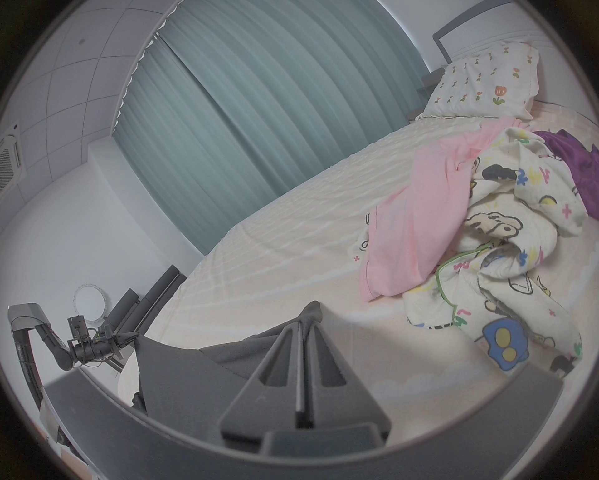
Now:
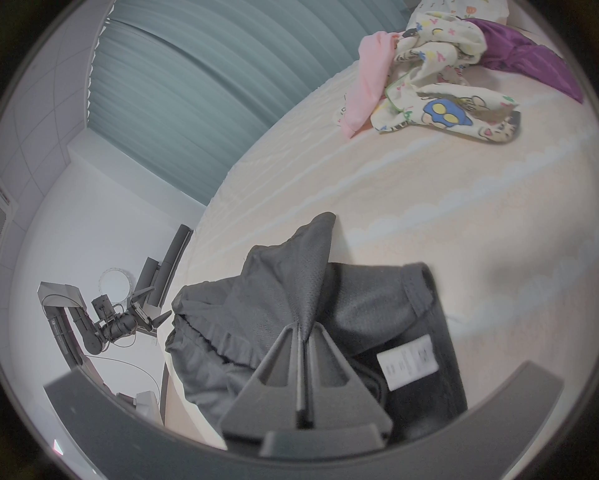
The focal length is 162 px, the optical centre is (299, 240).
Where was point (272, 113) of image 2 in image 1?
[283, 183]
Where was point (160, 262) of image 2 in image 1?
[141, 297]
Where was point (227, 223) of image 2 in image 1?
[207, 321]
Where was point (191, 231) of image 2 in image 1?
[180, 275]
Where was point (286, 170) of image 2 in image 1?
[280, 299]
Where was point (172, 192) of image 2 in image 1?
[172, 231]
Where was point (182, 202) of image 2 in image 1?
[179, 243]
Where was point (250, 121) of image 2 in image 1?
[261, 184]
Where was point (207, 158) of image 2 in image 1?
[213, 209]
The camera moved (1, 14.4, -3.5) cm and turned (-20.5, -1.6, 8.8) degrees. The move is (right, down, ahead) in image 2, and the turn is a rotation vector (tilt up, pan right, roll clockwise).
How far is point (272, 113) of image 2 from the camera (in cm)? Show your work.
Same point in image 1: (283, 183)
Lens distortion: too large to triangulate
Depth by eye ≈ 119.3 cm
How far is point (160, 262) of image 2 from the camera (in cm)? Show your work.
Same point in image 1: (141, 297)
Lens distortion: too large to triangulate
Depth by eye ≈ 180.8 cm
